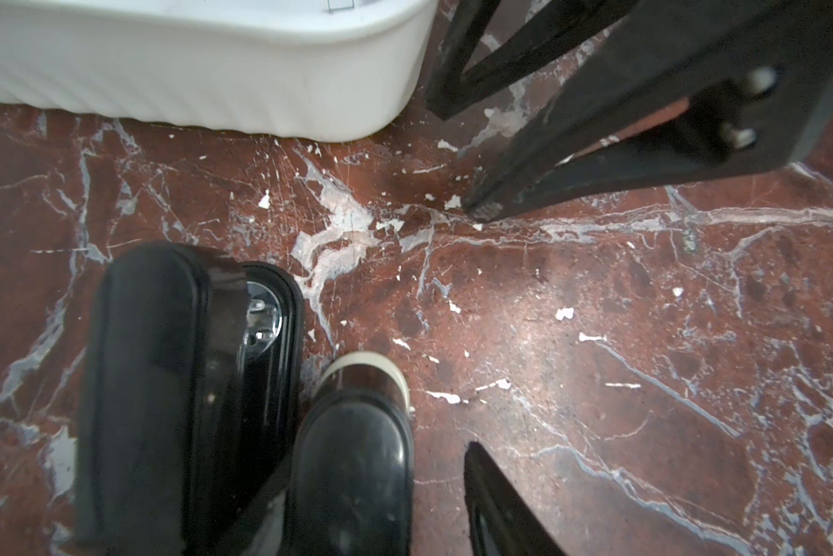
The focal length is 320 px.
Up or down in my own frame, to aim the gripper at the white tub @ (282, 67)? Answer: The gripper should go up.
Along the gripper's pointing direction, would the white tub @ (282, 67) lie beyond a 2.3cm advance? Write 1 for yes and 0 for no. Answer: 1
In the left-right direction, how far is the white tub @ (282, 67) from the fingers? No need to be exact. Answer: It comes to 3cm to the left.
